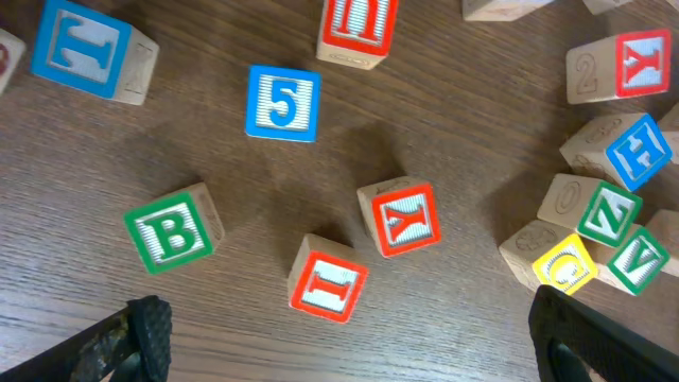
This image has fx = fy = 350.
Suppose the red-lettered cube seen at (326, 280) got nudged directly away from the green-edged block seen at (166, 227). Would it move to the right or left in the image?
Right.
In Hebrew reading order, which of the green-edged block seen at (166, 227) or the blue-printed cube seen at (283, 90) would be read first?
The blue-printed cube.
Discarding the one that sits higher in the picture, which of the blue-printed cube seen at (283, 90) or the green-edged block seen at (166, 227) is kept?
The green-edged block.
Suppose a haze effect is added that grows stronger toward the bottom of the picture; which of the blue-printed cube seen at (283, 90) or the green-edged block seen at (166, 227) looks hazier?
The green-edged block.
